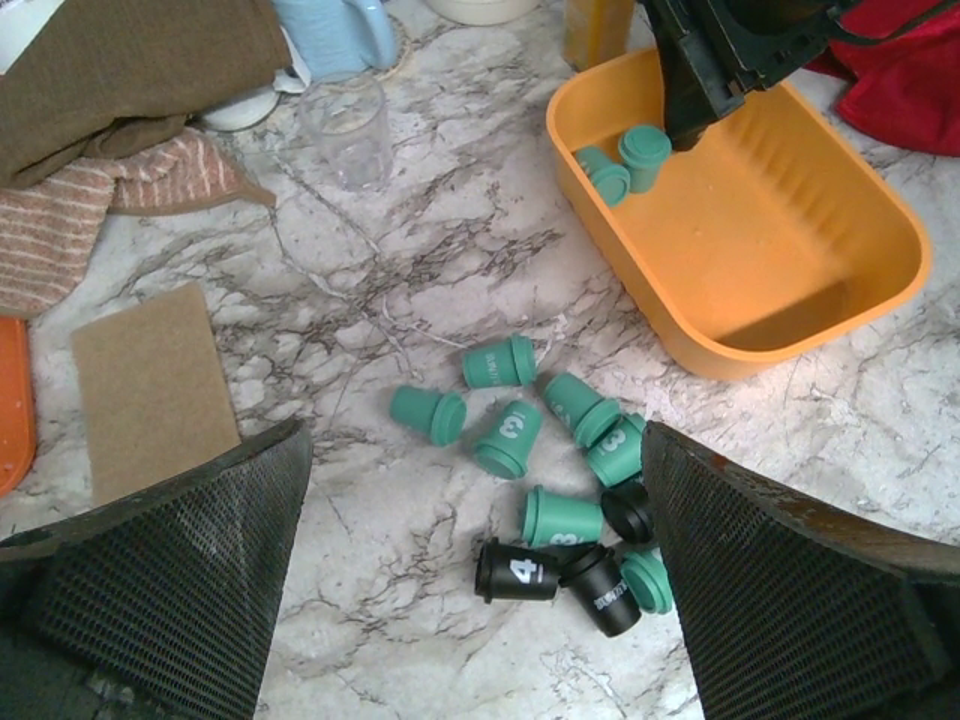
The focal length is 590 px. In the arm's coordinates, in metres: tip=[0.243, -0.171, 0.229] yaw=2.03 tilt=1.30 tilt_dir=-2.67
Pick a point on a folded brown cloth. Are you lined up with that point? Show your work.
Folded brown cloth: at (134, 77)
Spot straight below the gripper: (494, 538)
Gap right in the image ≈ -0.250 m
Gap up in the image ≈ 0.312 m
Image right, in the arm's axes = (cos(yaw), sin(yaw)) = (cos(2.03), sin(2.03)) = (-0.443, 0.896)
Image up, in the arm's axes = (-sin(yaw), cos(yaw)) = (-0.896, -0.443)
Move = gap right × image right + gap up × image up = -0.250 × (-0.443, 0.896) + 0.312 × (-0.896, -0.443) = (-0.169, -0.362) m
Goal = tip + move = (0.243, -0.171) + (-0.169, -0.362) = (0.074, -0.533) m
Length of the move = √((-0.169)² + (-0.362)²) = 0.400 m
Lined up (within 0.02 m)? 0.400 ≥ 0.02, so no
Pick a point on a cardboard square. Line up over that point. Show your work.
Cardboard square: at (150, 383)
Spot straight below the gripper: (494, 538)
Gap right in the image ≈ -0.245 m
Gap up in the image ≈ 0.112 m
Image right, in the arm's axes = (cos(yaw), sin(yaw)) = (cos(2.03), sin(2.03)) = (-0.443, 0.896)
Image up, in the arm's axes = (-sin(yaw), cos(yaw)) = (-0.896, -0.443)
Move = gap right × image right + gap up × image up = -0.245 × (-0.443, 0.896) + 0.112 × (-0.896, -0.443) = (0.008, -0.269) m
Goal = tip + move = (0.243, -0.171) + (0.008, -0.269) = (0.251, -0.440) m
Length of the move = √(0.008² + (-0.269)²) = 0.269 m
Lined up already (within 0.02 m)? 0.269 ≥ 0.02, so no
